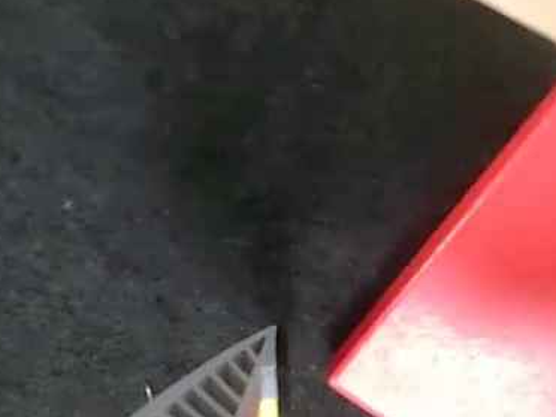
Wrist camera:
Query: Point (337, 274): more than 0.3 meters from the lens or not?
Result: Nope.
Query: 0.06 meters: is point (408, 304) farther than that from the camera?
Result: Yep.
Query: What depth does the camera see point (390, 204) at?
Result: 0.120 meters.
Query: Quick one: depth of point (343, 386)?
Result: 0.125 meters.
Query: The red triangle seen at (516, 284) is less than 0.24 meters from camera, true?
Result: Yep.
